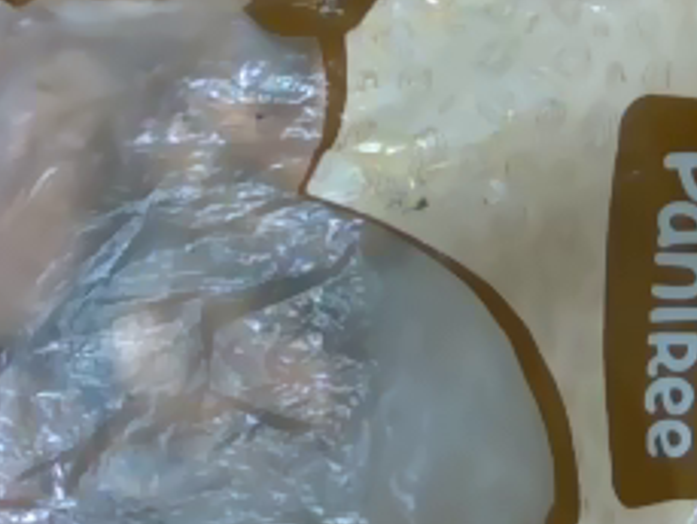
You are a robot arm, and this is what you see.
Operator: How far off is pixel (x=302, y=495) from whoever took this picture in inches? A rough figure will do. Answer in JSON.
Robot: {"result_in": 6}
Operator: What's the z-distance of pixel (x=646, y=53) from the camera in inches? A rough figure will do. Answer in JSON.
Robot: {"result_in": 6}
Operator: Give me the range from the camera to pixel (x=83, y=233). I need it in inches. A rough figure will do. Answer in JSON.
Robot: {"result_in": 6}
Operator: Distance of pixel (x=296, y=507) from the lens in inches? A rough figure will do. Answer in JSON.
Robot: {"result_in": 6}
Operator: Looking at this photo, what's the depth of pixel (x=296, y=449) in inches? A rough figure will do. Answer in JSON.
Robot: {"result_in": 6}
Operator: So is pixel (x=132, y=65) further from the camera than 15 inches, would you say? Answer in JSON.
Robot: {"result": false}
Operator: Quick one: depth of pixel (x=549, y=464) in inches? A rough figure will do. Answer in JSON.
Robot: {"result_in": 6}
